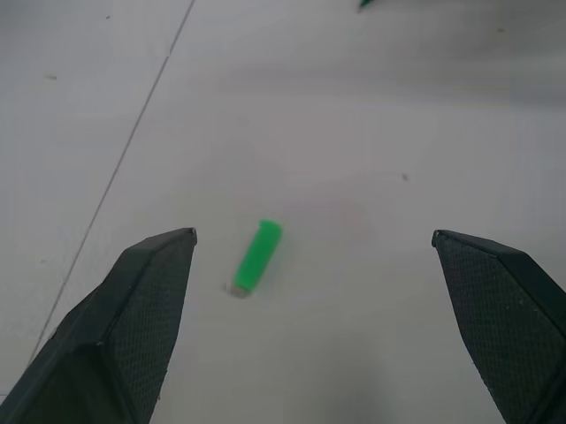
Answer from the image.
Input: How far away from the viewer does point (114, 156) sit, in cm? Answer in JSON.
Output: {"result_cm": 22}
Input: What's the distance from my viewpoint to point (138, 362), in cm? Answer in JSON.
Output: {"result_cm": 6}
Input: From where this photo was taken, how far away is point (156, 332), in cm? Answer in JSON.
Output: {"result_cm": 7}
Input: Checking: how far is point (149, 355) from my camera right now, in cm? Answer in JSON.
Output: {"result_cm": 7}
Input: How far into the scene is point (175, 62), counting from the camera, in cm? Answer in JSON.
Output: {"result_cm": 25}
